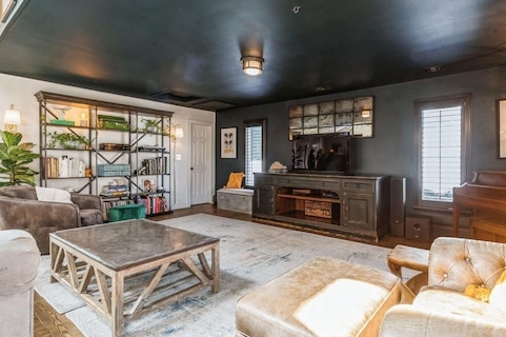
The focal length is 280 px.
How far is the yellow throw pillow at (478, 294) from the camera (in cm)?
148.9
